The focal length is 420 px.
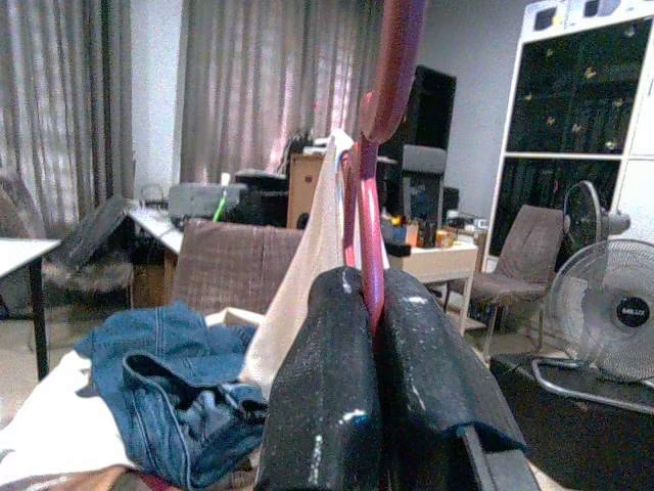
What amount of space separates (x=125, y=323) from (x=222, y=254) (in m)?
0.327

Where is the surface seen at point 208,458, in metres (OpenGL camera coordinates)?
(-0.123, -0.215, -0.417)

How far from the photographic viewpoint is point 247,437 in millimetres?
435

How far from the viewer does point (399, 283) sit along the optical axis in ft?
0.264

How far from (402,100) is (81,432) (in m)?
0.489

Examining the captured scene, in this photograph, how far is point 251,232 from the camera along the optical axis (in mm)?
905

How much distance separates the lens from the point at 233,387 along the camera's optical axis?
480 millimetres

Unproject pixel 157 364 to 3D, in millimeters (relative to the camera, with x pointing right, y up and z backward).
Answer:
(-209, -142, -498)

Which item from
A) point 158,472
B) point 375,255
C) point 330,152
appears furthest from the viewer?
point 158,472

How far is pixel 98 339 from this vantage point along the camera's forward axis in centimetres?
55.6

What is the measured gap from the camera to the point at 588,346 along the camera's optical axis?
4.796ft

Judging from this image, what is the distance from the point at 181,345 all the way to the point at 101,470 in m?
0.210

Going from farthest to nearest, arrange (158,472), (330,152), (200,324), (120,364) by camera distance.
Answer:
1. (200,324)
2. (120,364)
3. (158,472)
4. (330,152)

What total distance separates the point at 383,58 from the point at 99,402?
51.9 cm

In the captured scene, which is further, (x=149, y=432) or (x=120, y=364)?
(x=120, y=364)

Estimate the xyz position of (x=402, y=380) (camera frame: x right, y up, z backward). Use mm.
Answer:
(11, -20, -61)

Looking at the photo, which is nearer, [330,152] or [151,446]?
[330,152]

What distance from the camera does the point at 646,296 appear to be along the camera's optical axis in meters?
1.335

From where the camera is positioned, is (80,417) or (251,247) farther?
(251,247)

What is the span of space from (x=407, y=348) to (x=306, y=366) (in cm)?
1.6

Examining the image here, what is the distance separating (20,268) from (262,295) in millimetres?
690

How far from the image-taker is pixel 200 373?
0.527m

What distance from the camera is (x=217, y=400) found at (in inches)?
18.90
